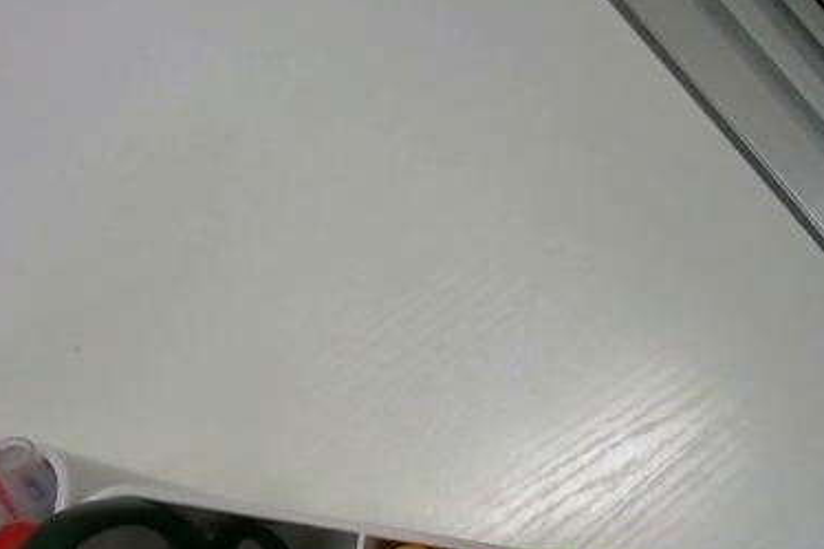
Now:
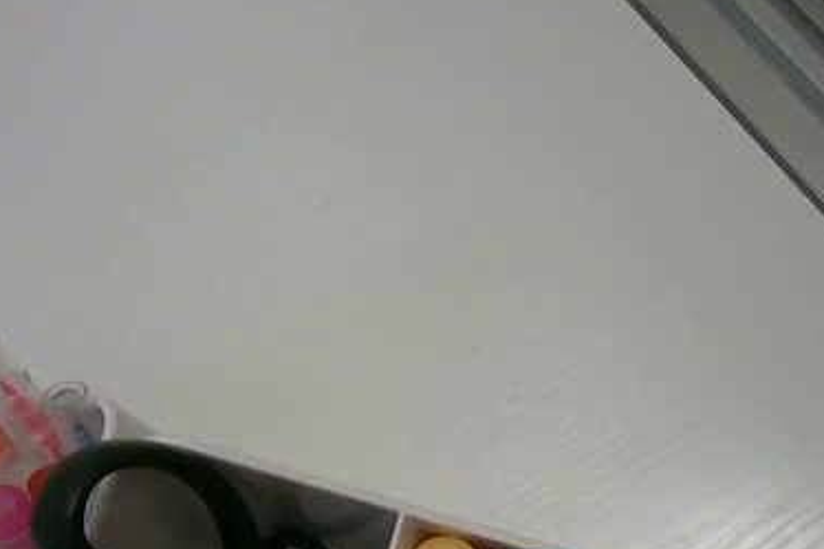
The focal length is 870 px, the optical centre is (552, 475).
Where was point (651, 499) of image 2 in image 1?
[580, 443]
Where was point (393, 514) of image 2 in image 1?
[353, 534]
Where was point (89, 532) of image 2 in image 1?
out of view
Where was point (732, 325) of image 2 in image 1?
[652, 263]
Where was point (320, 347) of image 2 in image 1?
[233, 298]
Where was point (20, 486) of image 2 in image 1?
out of view
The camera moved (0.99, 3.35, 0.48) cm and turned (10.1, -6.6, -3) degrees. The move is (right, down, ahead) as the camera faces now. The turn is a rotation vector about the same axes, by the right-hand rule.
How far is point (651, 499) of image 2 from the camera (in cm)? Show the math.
In image 1: (580, 443)
Lens distortion: small
With the camera's turn undone = (580, 443) rotated by (-10.1, 6.6, 3) degrees = (680, 602)
Disparity in y = 602 - 499 = 103 px
Pixels from centre = 602 - 475 = 127 px
Depth = (focal length * move down - pixels from centre * move ahead) / disparity = (870 * 3.35 - 127 * 0.48) / 103 = (2914.5 - 60.96) / 103 = 2853.54 / 103 = 27.7 cm
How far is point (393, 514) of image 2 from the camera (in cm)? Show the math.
In image 1: (353, 534)
Lens distortion: small
With the camera's turn undone = (353, 534) rotated by (-10.1, 6.6, 3) degrees = (446, 681)
Disparity in y = 681 - 514 = 167 px
Pixels from centre = 681 - 475 = 206 px
Depth = (focal length * move down - pixels from centre * move ahead) / disparity = (870 * 3.35 - 206 * 0.48) / 167 = (2914.5 - 98.88) / 167 = 2815.62 / 167 = 16.9 cm
